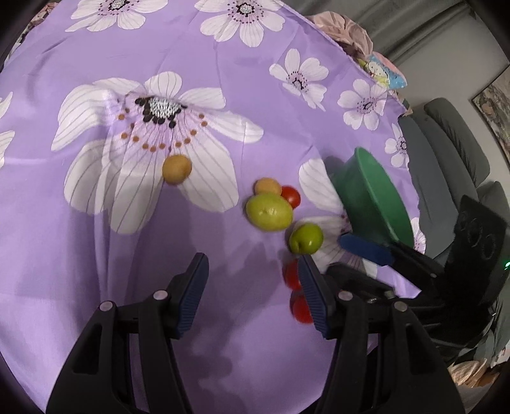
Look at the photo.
Sharing only one half of the picture, right or left, which half would mostly show the green bowl seen at (376, 210)?

right

If this photo were rotated 90 degrees clockwise, would the green bowl seen at (376, 210) end up nearer the top or bottom?

bottom

Where would the purple flowered cloth seen at (176, 69) land, top or bottom, once the image is given a quarter-turn clockwise?

top

